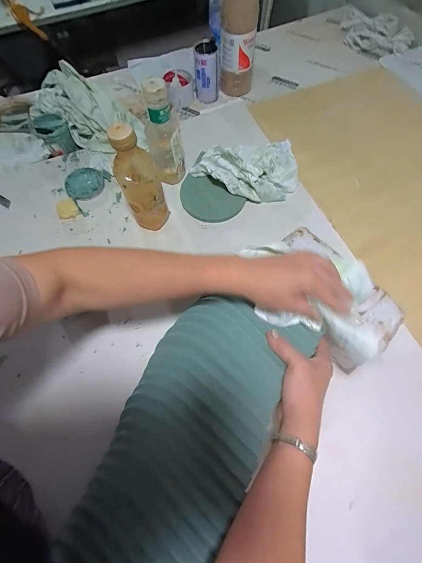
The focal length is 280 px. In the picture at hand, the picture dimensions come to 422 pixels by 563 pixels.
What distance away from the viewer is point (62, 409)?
17.74 inches

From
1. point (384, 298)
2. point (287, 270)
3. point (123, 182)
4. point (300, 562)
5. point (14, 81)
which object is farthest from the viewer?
point (14, 81)

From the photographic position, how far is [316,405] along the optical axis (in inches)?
12.51

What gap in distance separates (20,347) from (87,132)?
1.664 feet

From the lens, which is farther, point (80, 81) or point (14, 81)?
point (14, 81)

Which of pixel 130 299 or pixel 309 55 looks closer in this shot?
pixel 130 299

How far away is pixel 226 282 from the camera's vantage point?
0.336 metres

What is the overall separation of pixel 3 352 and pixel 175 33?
5.691 ft

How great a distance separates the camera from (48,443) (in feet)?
1.396

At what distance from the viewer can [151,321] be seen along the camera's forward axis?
0.507 m

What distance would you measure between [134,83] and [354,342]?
0.947 metres

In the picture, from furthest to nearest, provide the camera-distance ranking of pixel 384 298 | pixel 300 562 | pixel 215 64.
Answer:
pixel 215 64 → pixel 384 298 → pixel 300 562

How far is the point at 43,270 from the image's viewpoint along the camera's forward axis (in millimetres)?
293

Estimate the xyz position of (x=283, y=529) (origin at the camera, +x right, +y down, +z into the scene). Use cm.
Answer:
(6.1, 20.9, 23.7)

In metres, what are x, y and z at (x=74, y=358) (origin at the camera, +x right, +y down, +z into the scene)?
(-0.237, 0.132, 0.485)

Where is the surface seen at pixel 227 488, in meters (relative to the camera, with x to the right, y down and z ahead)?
(0.017, 0.225, 0.304)

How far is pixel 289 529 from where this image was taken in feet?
0.782

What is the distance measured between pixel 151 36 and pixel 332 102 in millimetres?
1192

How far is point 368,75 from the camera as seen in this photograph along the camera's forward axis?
2.513 ft

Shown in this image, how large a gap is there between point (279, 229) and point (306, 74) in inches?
22.66

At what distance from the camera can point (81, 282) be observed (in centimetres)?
30.5

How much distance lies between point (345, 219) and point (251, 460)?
51.9 centimetres

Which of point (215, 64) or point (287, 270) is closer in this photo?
point (287, 270)
